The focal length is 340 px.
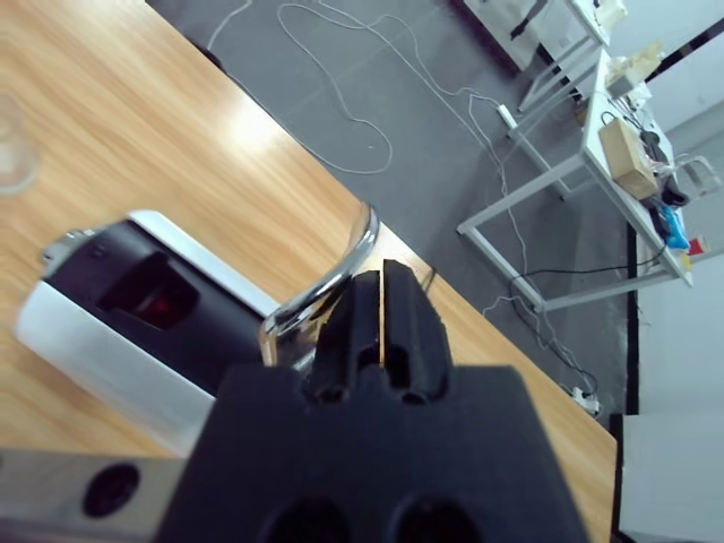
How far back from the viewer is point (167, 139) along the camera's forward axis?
427mm

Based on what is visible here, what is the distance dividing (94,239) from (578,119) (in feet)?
14.24

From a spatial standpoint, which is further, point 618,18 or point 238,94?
point 618,18

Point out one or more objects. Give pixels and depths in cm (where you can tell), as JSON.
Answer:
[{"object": "machine", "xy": [126, 318], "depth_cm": 16.4}, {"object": "chrome lever", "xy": [329, 284]}]

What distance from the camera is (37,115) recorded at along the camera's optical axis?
1.165 feet

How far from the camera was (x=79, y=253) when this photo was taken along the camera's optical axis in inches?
6.40

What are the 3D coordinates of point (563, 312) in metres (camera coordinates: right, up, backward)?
(1.257, -0.164, -2.192)

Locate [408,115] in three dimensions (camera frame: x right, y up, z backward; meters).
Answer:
(0.222, 1.018, -1.989)

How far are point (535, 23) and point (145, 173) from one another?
13.680ft

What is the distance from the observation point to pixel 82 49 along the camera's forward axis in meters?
0.40

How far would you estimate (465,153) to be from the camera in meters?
2.20

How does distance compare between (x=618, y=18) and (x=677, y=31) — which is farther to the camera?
(x=677, y=31)

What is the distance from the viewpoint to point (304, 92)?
1598 mm

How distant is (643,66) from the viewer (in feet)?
5.49

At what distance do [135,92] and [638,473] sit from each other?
2.68 metres

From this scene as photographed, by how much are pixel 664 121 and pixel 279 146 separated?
14.990ft

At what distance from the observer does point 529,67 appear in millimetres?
3273

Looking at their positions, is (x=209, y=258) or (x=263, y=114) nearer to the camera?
(x=209, y=258)
